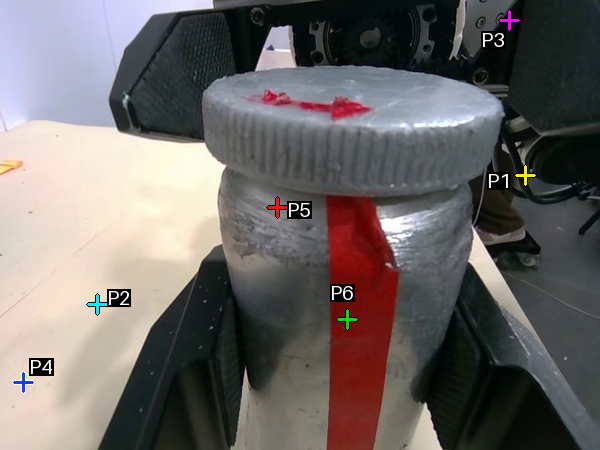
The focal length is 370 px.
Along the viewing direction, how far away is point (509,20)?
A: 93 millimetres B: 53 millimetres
A: 93 millimetres
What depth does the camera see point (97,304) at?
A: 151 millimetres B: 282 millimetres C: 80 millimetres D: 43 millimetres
B: 282 millimetres
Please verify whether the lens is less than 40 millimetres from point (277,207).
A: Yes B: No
B: No
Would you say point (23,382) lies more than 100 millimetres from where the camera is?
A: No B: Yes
B: Yes
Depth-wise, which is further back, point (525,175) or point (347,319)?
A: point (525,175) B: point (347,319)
A: point (525,175)
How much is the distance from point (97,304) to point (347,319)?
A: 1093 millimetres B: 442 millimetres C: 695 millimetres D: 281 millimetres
D: 281 millimetres
